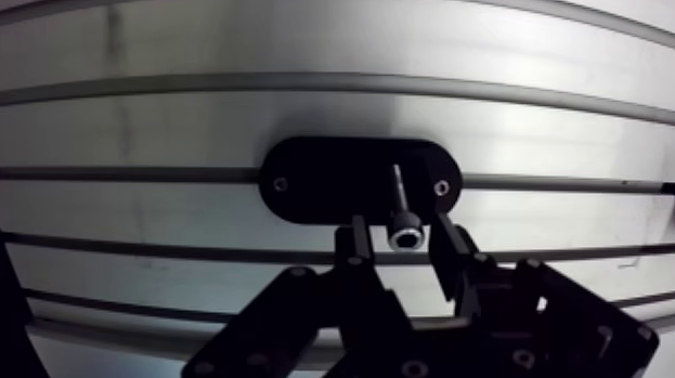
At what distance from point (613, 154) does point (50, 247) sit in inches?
14.66

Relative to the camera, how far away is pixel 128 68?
0.621 ft

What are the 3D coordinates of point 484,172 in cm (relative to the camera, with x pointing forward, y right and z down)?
(21.8, 8.1, -0.9)

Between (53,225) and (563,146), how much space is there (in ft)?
1.047

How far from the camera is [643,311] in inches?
10.69

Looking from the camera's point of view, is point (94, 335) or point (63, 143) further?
point (94, 335)

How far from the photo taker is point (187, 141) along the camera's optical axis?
0.679ft

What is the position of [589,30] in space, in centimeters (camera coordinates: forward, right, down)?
(18.5, 13.9, -8.7)

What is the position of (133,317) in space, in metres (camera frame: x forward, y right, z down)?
(0.256, -0.142, 0.090)

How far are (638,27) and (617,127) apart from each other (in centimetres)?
6.4

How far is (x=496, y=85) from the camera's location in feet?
0.667

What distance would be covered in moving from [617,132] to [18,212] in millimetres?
389

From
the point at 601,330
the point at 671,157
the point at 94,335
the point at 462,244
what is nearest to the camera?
the point at 601,330

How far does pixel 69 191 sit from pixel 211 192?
0.095m

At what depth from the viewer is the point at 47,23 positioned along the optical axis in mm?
175

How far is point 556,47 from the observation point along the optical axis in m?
0.190

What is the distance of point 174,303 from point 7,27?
0.207m

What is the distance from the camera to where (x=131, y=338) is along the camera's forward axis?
25.9 cm

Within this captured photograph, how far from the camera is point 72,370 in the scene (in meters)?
0.263

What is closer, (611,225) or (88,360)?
(611,225)

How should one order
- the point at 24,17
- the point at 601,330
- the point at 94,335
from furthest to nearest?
the point at 94,335
the point at 24,17
the point at 601,330

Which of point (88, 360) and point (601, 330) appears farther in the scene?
point (88, 360)

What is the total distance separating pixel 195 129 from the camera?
0.672 feet
